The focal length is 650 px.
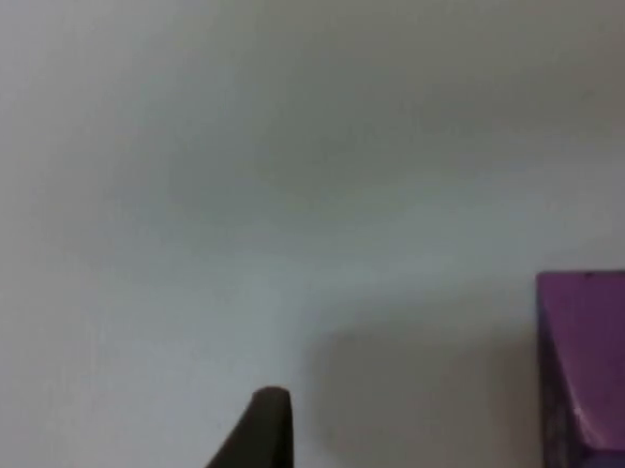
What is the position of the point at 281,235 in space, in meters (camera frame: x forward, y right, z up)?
(0.137, -0.007, 0.000)

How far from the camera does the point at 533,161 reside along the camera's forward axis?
0.133 metres

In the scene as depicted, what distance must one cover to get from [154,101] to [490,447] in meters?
0.100

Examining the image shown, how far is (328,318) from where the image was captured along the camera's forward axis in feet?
0.442

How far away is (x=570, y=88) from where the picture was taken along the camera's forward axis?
0.439 ft

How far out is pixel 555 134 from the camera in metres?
0.133

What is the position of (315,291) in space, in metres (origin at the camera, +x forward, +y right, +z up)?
(0.136, 0.001, -0.012)

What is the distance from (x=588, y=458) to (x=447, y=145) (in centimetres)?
6.5

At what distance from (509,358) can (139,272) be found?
7.9 cm

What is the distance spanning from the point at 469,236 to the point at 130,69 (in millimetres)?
80

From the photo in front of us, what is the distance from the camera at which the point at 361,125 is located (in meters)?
0.137

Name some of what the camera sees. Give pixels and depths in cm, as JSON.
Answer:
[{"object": "block", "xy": [603, 383], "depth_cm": 10.7}]

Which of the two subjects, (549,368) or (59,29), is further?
(59,29)

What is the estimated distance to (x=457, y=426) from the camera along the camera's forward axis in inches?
5.15

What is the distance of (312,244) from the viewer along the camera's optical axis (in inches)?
5.37

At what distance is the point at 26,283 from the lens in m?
0.142
